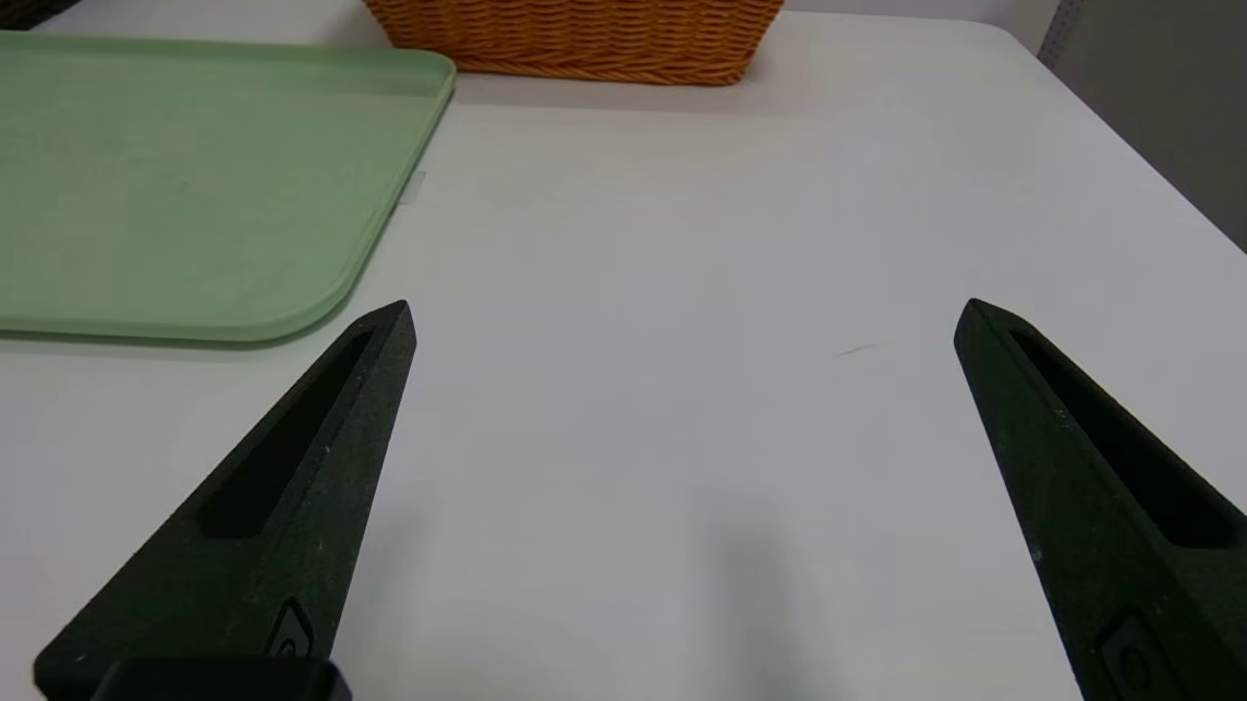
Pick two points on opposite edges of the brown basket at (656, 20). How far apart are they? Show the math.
Physical span ≈ 23.9 cm
Edge pixels: (377, 20), (771, 20)
Apparent span = 771 - 377 = 394 px
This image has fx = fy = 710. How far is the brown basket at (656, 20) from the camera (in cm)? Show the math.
Distance = focal length × physical span / apparent span = 710 × 23.9 / 394 = 43.1 cm
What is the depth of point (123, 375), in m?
0.251
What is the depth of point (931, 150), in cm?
40.0
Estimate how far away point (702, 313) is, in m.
0.287
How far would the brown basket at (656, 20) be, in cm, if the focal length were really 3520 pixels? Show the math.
Distance = focal length × physical span / apparent span = 3520 × 23.9 / 394 = 213.5 cm
